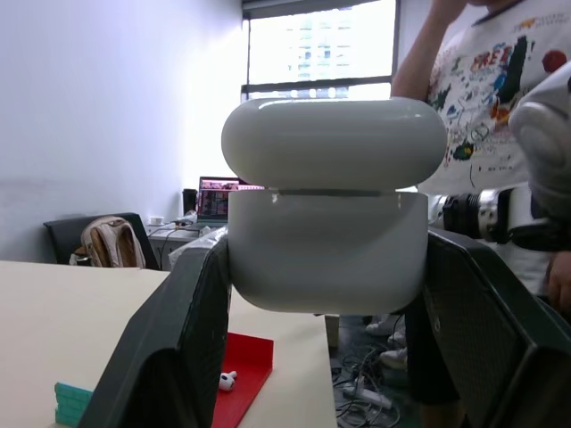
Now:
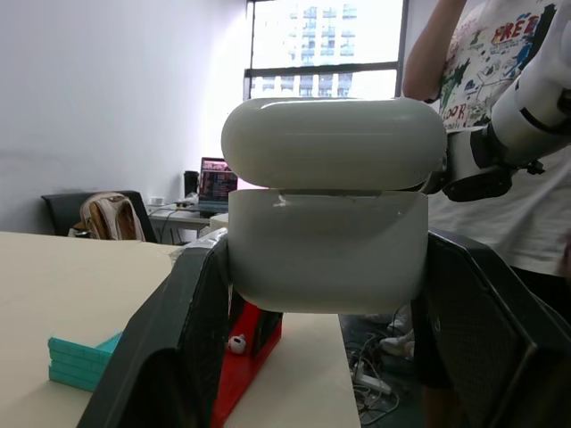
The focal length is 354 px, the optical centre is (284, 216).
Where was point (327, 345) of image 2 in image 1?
[317, 375]
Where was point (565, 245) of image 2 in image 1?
[547, 265]
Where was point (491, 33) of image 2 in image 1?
[470, 60]
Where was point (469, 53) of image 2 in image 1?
[451, 78]
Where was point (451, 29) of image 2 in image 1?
[433, 55]
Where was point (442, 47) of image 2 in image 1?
[426, 71]
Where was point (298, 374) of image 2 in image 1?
[288, 407]
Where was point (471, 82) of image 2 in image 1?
[452, 107]
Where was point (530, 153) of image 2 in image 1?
moved
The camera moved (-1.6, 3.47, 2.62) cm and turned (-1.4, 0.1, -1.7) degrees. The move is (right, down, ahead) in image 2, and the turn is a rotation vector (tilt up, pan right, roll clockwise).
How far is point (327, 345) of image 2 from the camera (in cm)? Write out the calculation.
In image 1: (317, 375)
Lens distortion: small
Without the rotation = (317, 375) rotated by (1.4, -0.1, 1.7) degrees = (311, 366)
Disparity in y = 366 - 345 = 21 px
Pixels from centre = 366 - 216 = 150 px
Depth = (focal length * move down - pixels from centre * move ahead) / disparity = (354 * 3.47 - 150 * 2.62) / 21 = (1228.38 - 393) / 21 = 835.38 / 21 = 39.8 cm
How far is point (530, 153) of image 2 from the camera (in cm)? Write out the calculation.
In image 1: it moved, so can't triangulate
Depth ~ 28.9 cm
